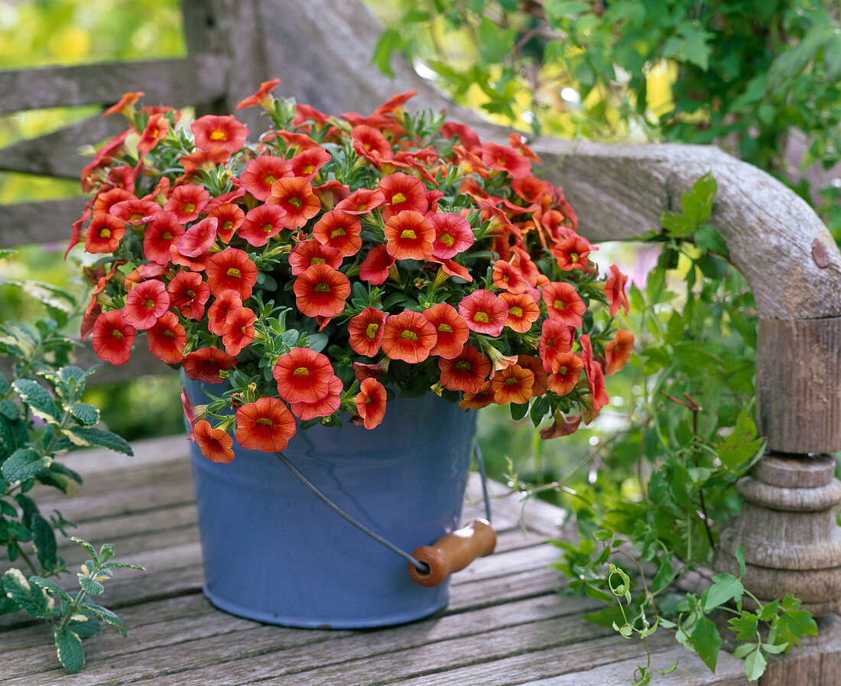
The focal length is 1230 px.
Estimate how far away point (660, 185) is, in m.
1.030
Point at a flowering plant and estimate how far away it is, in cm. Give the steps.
Position in the image: (344, 269)
Edge pixels: (75, 227), (625, 311)
Size in pixels = sqrt((625 - 75)^2 + (311 - 227)^2) = 556 px
Actual size ≈ 40.0 cm
Distance = focal length * actual size / size in pixels = 1230 * 40.0 / 556 = 88.5 cm
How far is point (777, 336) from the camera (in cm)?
93.2
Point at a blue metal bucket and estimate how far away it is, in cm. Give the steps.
Position in the image: (312, 538)
Edge pixels: (206, 573), (471, 454)
Size in pixels = sqrt((471 - 206)^2 + (573 - 454)^2) = 290 px
Actual size ≈ 22.5 cm
Distance = focal length * actual size / size in pixels = 1230 * 22.5 / 290 = 95.4 cm
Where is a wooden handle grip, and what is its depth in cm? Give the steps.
Position in the image: (453, 552)
Edge pixels: (411, 577), (493, 529)
Size in pixels = sqrt((493 - 411)^2 + (577 - 529)^2) = 95 px
Actual size ≈ 7.4 cm
Distance = focal length * actual size / size in pixels = 1230 * 7.4 / 95 = 95.8 cm
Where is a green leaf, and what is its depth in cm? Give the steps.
Position in the image: (99, 438)
Edge pixels: (66, 430), (131, 447)
Size in pixels = sqrt((131 - 66)^2 + (447 - 430)^2) = 67 px
Actual size ≈ 5.1 cm
Distance = focal length * actual size / size in pixels = 1230 * 5.1 / 67 = 93.6 cm
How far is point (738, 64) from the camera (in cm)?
116.5
